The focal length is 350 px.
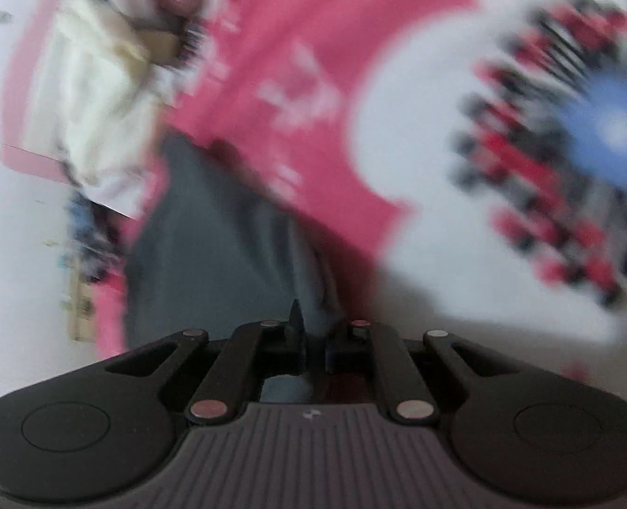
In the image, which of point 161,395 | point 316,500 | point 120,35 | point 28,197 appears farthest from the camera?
point 28,197

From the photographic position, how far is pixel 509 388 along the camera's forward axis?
6.3 centimetres

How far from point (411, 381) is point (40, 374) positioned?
199.1 cm

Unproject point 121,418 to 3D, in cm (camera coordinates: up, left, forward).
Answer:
(-3.2, 3.7, 5.4)

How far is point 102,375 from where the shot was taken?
0.07 m

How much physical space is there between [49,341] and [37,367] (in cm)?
16.1

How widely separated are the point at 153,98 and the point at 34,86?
3.640 feet

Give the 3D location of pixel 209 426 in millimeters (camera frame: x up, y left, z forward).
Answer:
(-32, 19, 58)

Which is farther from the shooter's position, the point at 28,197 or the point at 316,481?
the point at 28,197

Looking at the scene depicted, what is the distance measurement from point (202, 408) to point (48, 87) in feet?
5.10

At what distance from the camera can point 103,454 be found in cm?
4.5

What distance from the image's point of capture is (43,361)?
1356mm

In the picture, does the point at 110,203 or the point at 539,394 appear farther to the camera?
the point at 110,203

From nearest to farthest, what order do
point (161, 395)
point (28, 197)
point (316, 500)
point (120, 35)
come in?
point (316, 500), point (161, 395), point (120, 35), point (28, 197)

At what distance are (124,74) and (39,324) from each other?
1.67 metres

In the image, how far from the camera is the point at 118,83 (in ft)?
1.46

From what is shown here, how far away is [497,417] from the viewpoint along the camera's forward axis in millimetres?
56

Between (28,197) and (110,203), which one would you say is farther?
(28,197)

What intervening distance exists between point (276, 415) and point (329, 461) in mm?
16

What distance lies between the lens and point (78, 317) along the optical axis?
1.32m

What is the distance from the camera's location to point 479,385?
66 millimetres

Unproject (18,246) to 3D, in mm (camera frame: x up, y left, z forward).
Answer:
(21, 1558, 1347)

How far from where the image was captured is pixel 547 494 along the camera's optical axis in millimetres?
33
